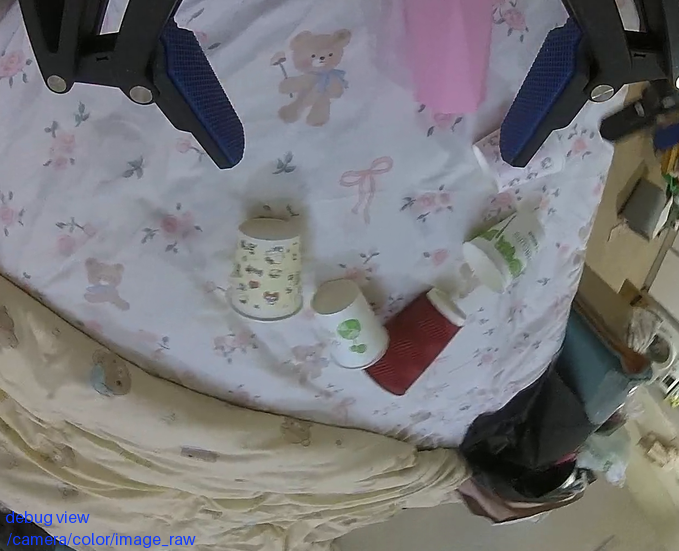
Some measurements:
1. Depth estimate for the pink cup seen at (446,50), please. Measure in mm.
~189 mm
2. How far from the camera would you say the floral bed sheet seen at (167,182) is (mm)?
~245 mm
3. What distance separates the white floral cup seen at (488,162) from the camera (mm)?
~265 mm
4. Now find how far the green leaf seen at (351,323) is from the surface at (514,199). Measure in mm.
~231 mm
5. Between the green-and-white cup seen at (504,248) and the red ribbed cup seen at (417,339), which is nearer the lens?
The green-and-white cup
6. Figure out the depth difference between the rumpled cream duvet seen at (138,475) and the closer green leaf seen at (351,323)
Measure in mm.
~79 mm
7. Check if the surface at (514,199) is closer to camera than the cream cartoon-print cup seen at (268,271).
Nope
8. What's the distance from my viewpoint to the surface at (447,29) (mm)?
~173 mm
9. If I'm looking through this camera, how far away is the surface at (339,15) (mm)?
~188 mm
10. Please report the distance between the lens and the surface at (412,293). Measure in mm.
~408 mm
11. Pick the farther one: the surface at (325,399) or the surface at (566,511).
The surface at (566,511)
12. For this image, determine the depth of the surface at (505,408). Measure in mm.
~758 mm
